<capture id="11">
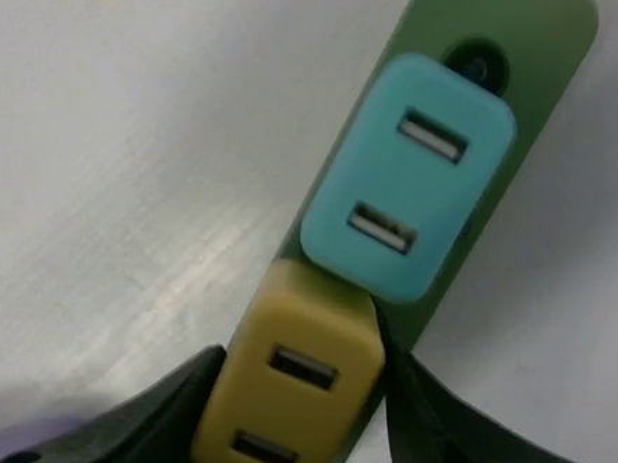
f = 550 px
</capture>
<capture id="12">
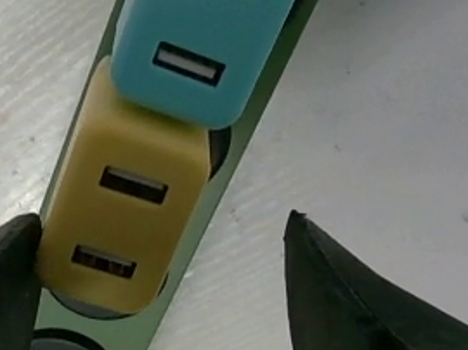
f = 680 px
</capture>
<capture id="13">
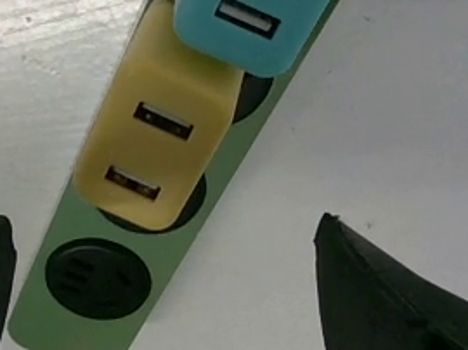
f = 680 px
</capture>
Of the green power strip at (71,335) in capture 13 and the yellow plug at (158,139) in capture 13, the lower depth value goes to the yellow plug.
